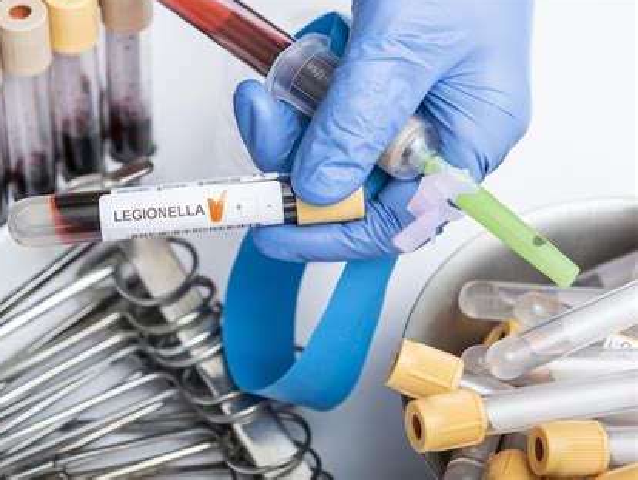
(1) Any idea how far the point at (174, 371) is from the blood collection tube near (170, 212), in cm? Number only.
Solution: 9.5
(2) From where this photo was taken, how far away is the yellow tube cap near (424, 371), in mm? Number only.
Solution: 623
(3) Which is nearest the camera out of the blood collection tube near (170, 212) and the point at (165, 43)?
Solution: blood collection tube near (170, 212)
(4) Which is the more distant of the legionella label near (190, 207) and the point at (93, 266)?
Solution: point at (93, 266)
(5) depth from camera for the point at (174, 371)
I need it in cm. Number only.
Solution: 70.9
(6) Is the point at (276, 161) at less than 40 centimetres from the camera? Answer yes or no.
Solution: No.
